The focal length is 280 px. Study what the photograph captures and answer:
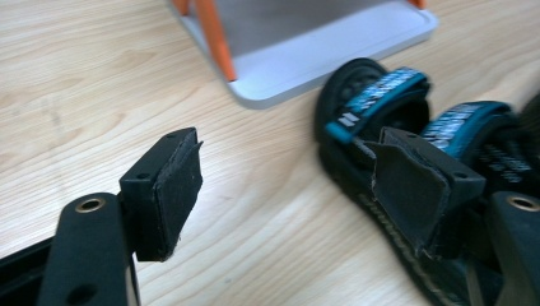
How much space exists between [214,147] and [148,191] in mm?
143

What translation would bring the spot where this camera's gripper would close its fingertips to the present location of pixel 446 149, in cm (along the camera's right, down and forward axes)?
(8.0, 0.3, 2.4)

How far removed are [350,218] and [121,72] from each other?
0.764 feet

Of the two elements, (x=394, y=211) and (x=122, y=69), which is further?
(x=122, y=69)

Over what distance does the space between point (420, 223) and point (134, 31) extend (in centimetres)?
30.8

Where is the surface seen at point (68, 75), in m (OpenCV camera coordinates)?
(-0.180, -0.069, 0.244)

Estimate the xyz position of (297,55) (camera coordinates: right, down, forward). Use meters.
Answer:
(0.026, -0.092, 0.261)

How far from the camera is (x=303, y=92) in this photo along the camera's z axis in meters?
0.247

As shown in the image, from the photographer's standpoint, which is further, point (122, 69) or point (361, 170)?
point (122, 69)

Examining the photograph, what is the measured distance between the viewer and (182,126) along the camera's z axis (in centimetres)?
22.2

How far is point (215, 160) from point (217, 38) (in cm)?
9.6

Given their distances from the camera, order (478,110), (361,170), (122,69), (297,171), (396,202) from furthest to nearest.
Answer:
(122,69) → (297,171) → (361,170) → (478,110) → (396,202)

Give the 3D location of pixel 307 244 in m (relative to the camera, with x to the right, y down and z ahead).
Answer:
(0.024, 0.059, 0.178)

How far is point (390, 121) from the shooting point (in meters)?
0.177

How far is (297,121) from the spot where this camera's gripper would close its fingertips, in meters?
0.126

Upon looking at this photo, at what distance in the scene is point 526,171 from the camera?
147 mm

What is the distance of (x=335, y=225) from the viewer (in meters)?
0.185

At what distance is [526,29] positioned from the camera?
1.052ft

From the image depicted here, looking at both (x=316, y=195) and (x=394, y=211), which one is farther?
(x=316, y=195)

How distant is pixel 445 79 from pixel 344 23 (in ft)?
0.378

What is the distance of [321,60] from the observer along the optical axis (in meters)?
0.260

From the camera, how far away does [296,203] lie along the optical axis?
19.2 centimetres

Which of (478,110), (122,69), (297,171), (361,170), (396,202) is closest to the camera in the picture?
(396,202)

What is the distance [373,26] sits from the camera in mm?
291

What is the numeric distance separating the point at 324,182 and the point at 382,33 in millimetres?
184

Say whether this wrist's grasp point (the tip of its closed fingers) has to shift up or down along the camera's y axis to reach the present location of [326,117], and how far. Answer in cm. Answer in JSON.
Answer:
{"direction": "up", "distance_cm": 2.1}

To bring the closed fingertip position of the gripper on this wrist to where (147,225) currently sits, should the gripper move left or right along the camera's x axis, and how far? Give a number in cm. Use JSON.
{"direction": "left", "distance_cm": 3.8}
